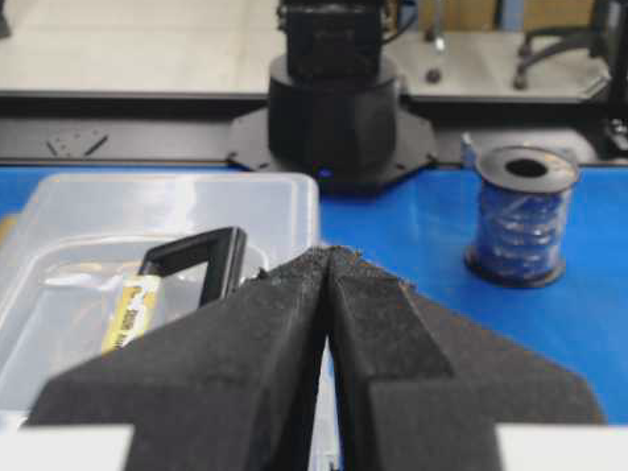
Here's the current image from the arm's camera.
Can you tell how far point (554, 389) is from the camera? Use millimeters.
62
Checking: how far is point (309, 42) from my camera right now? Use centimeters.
67.1
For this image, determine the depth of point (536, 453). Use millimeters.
56
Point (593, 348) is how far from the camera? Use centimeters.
11.5
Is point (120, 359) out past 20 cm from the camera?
No.
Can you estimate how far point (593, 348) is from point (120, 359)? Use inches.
2.8
